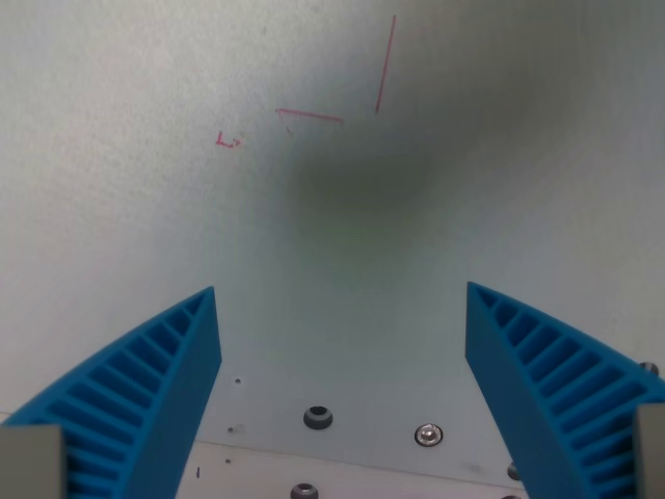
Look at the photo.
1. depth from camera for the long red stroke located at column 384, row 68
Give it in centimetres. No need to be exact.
Maybe 29 cm.
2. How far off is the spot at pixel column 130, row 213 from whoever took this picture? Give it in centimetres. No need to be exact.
Estimated at 32 cm.
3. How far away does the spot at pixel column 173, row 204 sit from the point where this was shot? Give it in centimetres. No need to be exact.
Roughly 32 cm from the viewpoint.
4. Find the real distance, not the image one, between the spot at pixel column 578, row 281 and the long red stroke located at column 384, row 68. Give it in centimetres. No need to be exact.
roughly 15 cm
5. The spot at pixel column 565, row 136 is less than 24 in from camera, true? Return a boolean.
True
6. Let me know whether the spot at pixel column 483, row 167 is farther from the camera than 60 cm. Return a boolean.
False
